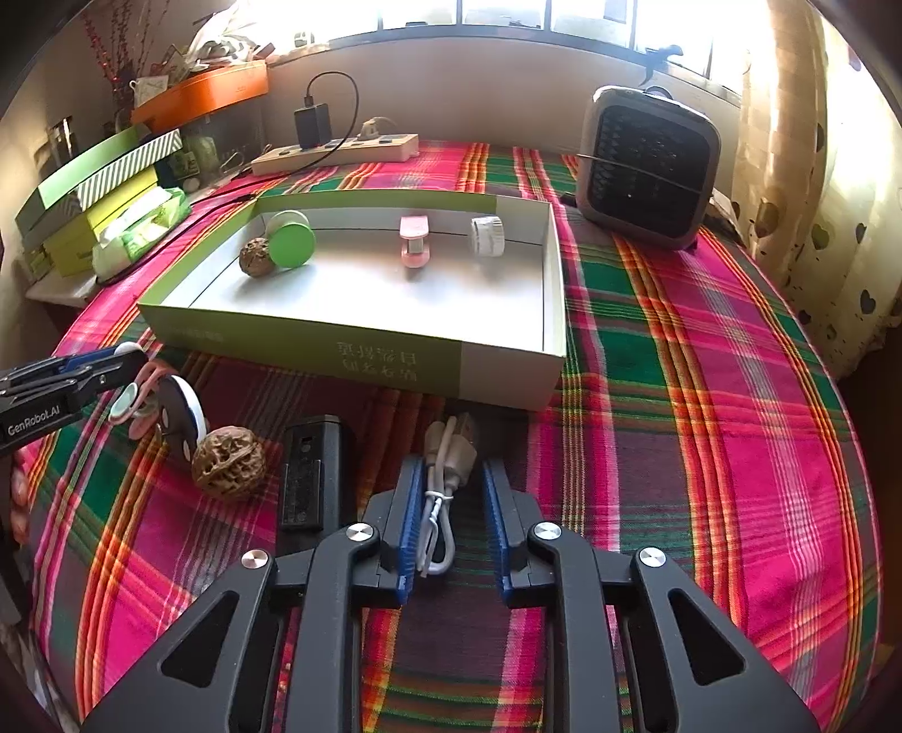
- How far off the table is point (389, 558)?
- 1.7 inches.
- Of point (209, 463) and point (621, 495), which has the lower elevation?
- Point (621, 495).
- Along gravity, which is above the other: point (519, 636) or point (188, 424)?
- Point (188, 424).
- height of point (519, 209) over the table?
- 1.2 inches.
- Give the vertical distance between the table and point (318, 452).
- 0.8 inches.
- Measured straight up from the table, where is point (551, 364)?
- 1.4 inches.
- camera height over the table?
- 4.9 inches.
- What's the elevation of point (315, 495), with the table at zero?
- 0.9 inches.
